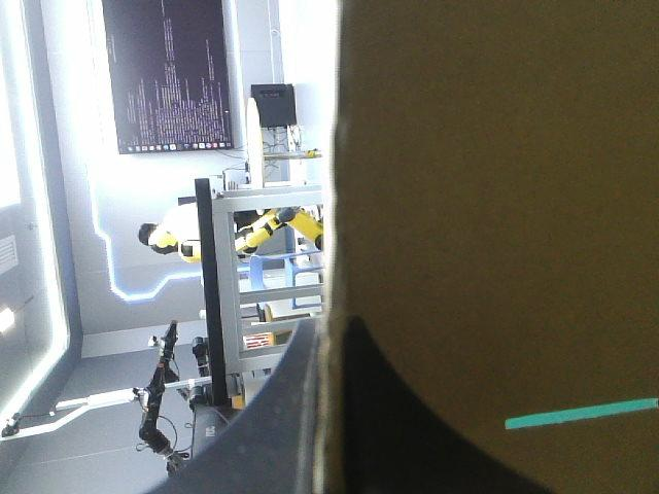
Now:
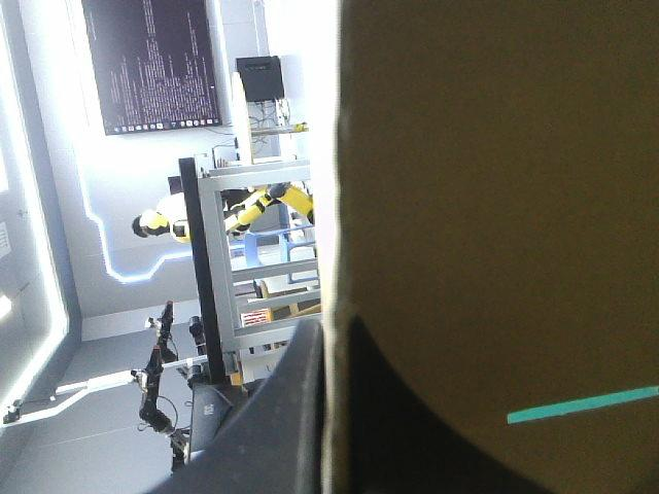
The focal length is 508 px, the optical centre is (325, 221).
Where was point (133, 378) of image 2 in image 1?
[134, 396]
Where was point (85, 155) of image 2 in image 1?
[98, 173]
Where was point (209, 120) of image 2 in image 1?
[221, 144]
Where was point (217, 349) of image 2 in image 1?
[221, 370]
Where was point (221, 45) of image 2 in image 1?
[237, 72]
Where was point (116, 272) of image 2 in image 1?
[121, 289]
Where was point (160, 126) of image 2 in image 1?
[173, 147]
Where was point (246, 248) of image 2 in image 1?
[252, 271]
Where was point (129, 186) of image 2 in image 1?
[139, 205]
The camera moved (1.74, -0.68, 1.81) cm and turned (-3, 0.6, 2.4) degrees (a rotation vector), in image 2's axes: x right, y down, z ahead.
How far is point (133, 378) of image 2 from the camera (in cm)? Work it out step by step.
Same point in image 1: (134, 396)
Lens distortion: small
With the camera's turn undone = (134, 396) rotated by (3, -0.6, -2.4) degrees = (138, 375)
Shift in x = 138 - 133 = 5 px, too small to triangulate
Depth ≈ 214.5 cm
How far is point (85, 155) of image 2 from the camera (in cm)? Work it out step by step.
Same point in image 1: (98, 173)
Lens distortion: small
With the camera's turn undone = (98, 173) rotated by (3, -0.6, -2.4) degrees = (88, 156)
Shift in x = 88 - 85 = 3 px, too small to triangulate
Depth ≈ 534.2 cm
